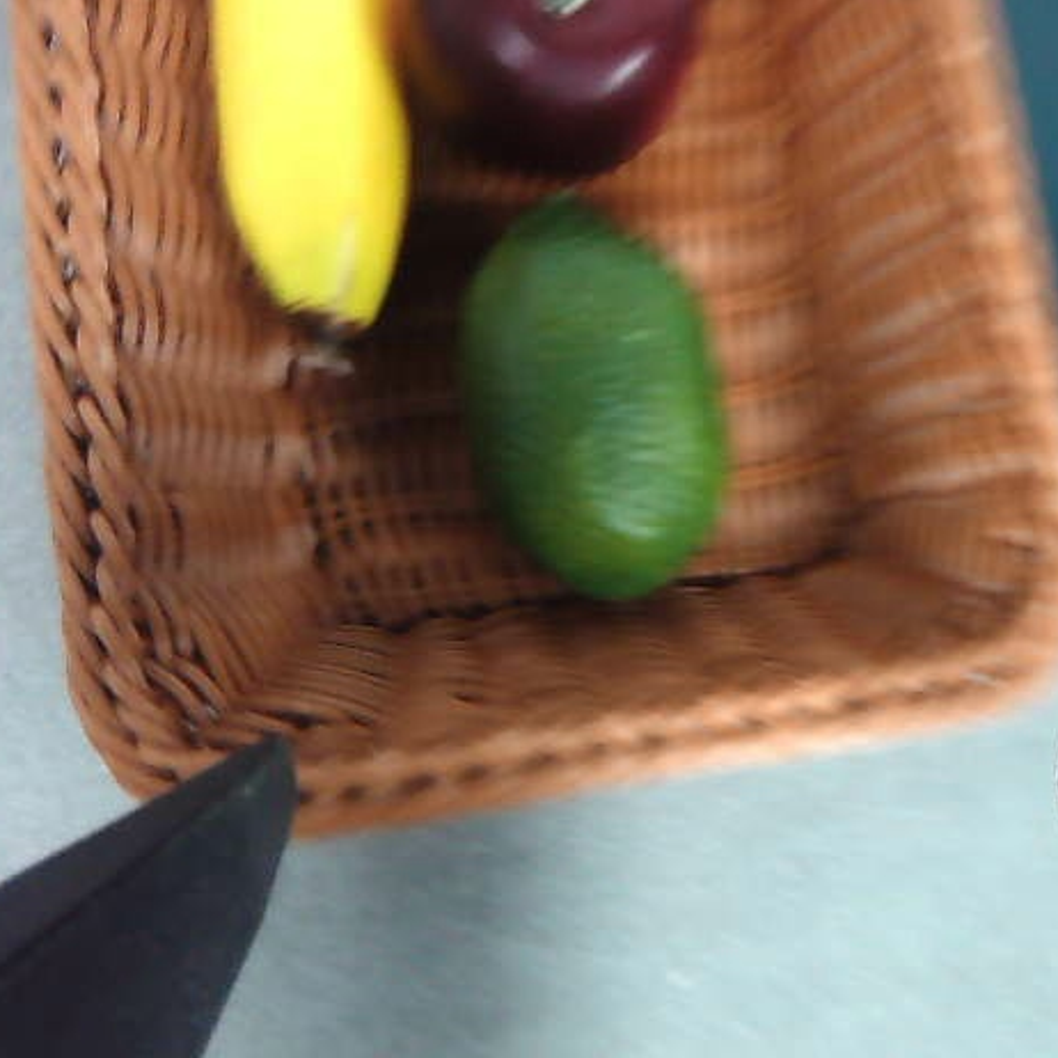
Question: If detections are sorted by top-left-origin y in ascending order, which comes first, the avocado or the banana?
Answer: the banana

Question: After rotating this photo by 360 degrees, is the dark red fruit at (559, 53) to the right or left of the banana?
Answer: right

Question: If the banana slid steadily rightward across the picture while the avocado stayed put, would their side-to-side gap shrink at first?
Answer: yes

Question: Which of the avocado or the dark red fruit at (559, 53) sits with a smaller gap to the image's lower border?
Answer: the avocado

